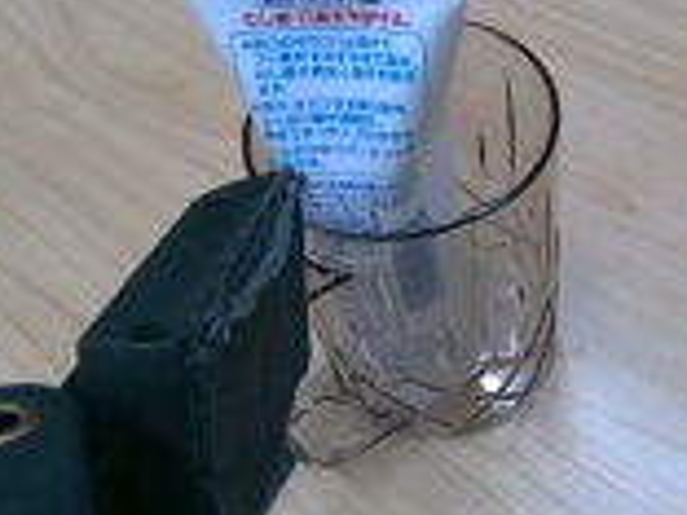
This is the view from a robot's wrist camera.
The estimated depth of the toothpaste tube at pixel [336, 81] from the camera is 19.8 centimeters.
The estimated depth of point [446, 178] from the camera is 22.7 centimeters.
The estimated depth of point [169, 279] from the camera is 8.1 centimeters.
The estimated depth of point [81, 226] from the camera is 37.2 centimeters.
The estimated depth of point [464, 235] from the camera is 20.9 centimeters.
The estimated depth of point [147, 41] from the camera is 43.5 centimeters.
